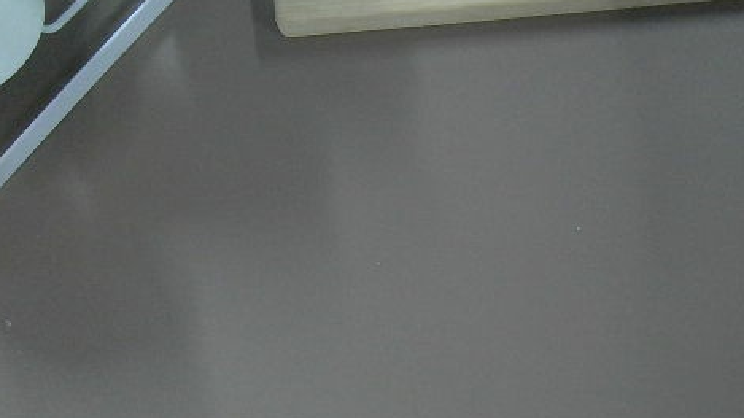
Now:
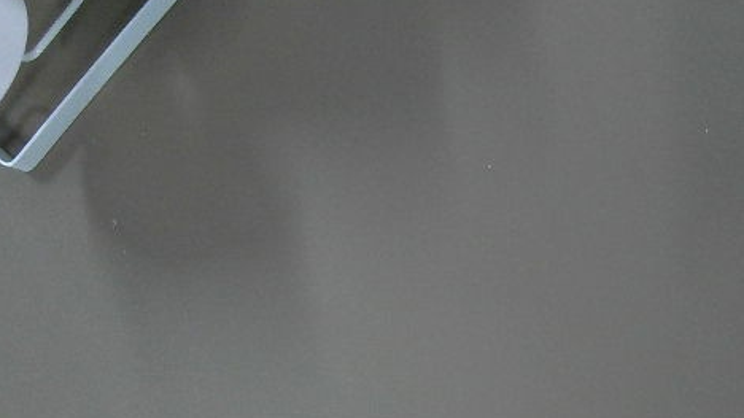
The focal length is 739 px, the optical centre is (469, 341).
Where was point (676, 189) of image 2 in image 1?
[553, 282]
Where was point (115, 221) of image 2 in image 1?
[10, 321]
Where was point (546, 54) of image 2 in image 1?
[429, 159]
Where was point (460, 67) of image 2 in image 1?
[349, 171]
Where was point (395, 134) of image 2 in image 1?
[288, 234]
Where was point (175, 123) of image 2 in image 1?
[72, 225]
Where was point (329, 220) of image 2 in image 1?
[226, 316]
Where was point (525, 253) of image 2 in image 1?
[415, 344]
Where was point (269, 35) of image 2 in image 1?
[164, 142]
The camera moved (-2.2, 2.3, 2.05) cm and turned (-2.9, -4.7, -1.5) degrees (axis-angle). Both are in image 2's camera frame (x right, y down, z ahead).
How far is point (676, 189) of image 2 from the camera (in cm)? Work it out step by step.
In image 1: (553, 282)
Lens distortion: small
With the camera's turn undone = (553, 282) rotated by (2.9, 4.7, 1.5) degrees = (618, 246)
Disparity in x = 618 - 676 = -58 px
Pixels from centre = 618 - 469 = 149 px
Depth = (focal length * move right - pixels from centre * move ahead) / disparity = (739 * (-2.2) - 149 * 2.05) / (-58) = (-1625.8 - 305.45) / (-58) = -1931.25 / (-58) = 33.3 cm
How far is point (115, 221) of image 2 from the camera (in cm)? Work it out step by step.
In image 1: (10, 321)
Lens distortion: small
With the camera's turn undone = (10, 321) rotated by (2.9, 4.7, 1.5) degrees = (90, 274)
Disparity in y = 274 - 221 = 53 px
Pixels from centre = 274 - 341 = -67 px
Depth = (focal length * move down - pixels from centre * move ahead) / disparity = (739 * 2.3 - (-67) * 2.05) / 53 = (1699.7 - (-137.35)) / 53 = 1837.05 / 53 = 34.7 cm
